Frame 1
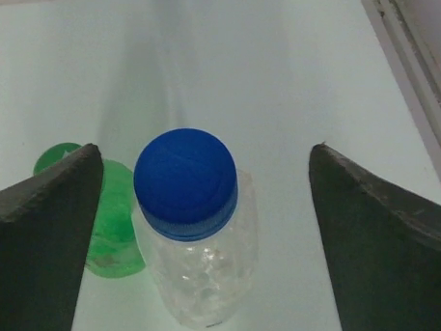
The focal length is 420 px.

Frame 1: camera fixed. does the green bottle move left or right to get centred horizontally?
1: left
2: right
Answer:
2
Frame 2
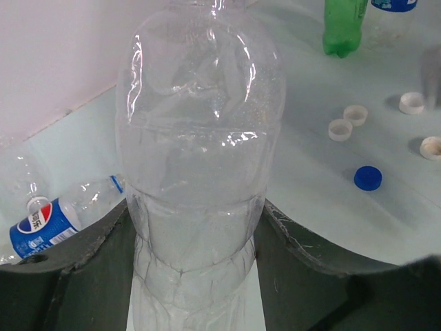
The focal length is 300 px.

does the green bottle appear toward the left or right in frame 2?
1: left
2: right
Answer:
2
